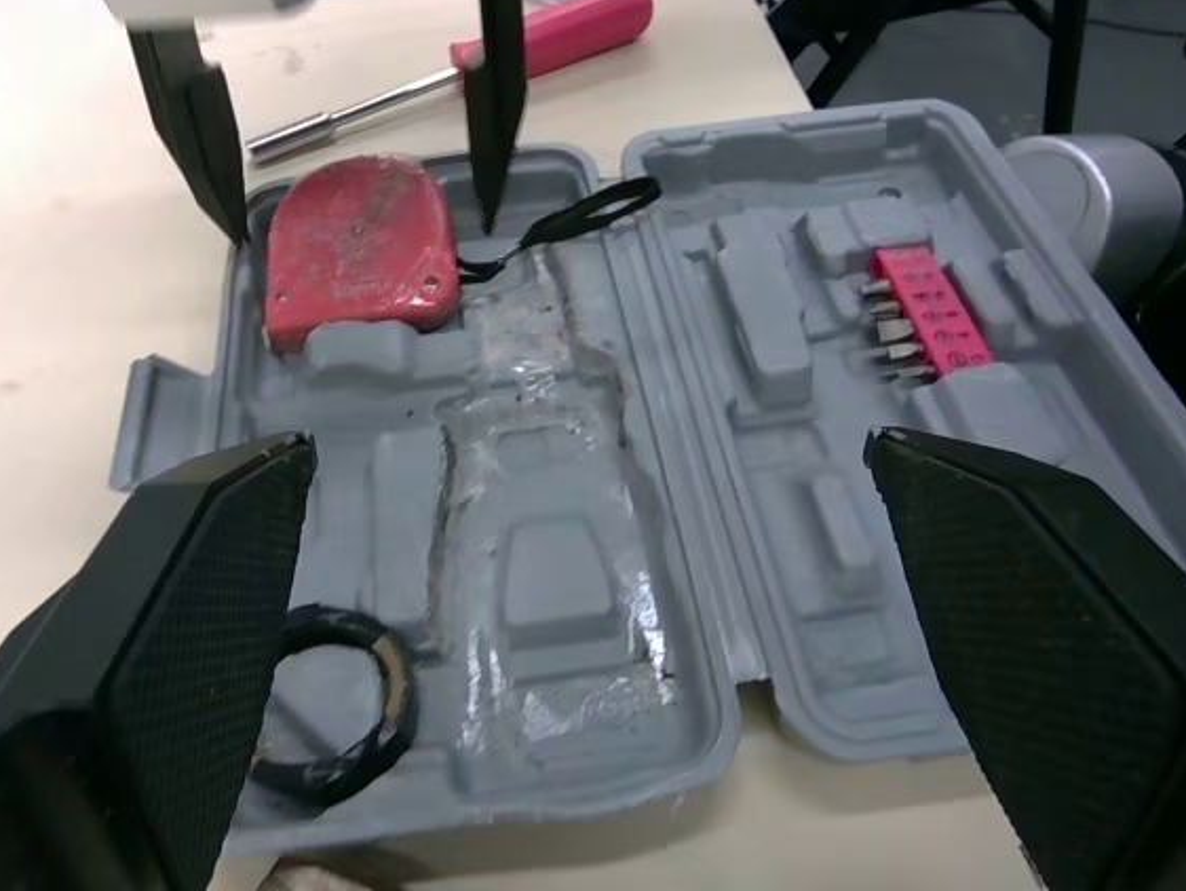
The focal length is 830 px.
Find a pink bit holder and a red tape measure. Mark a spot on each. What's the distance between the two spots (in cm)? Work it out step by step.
Pink bit holder: at (931, 311), depth: about 23.2 cm
Red tape measure: at (359, 256), depth: about 26.0 cm
Difference across the image: about 16.8 cm
Depth difference = 26.0 - 23.2 = 2.8 cm
Distance = sqrt(difference across the image^2 + depth difference^2) = sqrt(16.8^2 + 2.8^2) = 17.0 cm
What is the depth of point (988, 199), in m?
0.261
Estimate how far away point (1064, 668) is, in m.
0.067
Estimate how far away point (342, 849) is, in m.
0.175
